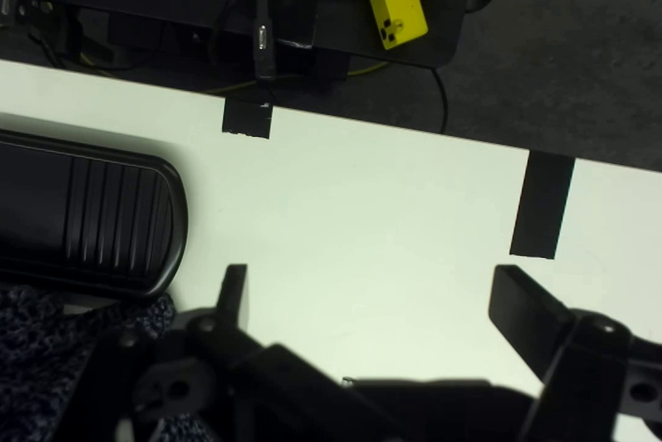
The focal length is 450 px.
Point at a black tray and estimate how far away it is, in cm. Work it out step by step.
Pixel: (59, 213)
Edges: (45, 287), (70, 141)
Span in the image = sqrt((70 - 45)^2 + (287 - 141)^2) = 148 px
Real span ≈ 15.3 cm
Depth = focal length * real span / span in the image = 450 * 15.3 / 148 = 46.5 cm
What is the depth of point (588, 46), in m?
1.208
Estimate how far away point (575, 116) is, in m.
1.236
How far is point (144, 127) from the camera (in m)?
0.469
